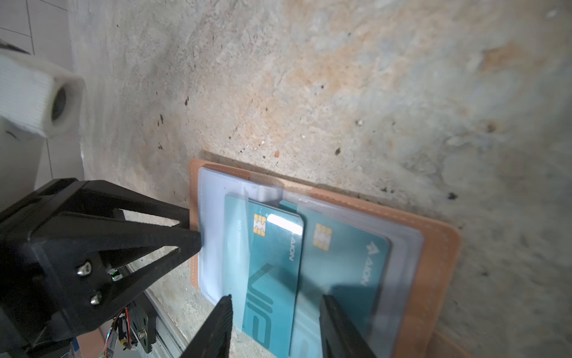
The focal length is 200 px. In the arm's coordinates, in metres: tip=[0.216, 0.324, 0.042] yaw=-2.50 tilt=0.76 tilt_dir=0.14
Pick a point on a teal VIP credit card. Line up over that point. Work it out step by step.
Teal VIP credit card: pixel (272, 272)
Where the gripper would land: (296, 289)
Error right in the image: about -0.016 m
Error up in the image: about 0.005 m
Image right, in the arm's axes = (cos(yaw), sin(yaw)) = (cos(-2.50), sin(-2.50)) = (-0.801, -0.598)
Image up, in the arm's axes = (-sin(yaw), cos(yaw)) = (0.598, -0.801)
Move = error right * image right + error up * image up = -0.016 * (-0.801, -0.598) + 0.005 * (0.598, -0.801) = (0.016, 0.006) m
Goal = tip + move = (0.216, 0.324) + (0.016, 0.006) = (0.232, 0.330) m
Length of the move = sqrt(0.016^2 + 0.006^2) = 0.017 m
Lined up before the move (within 0.02 m)? 0.017 < 0.02, so yes
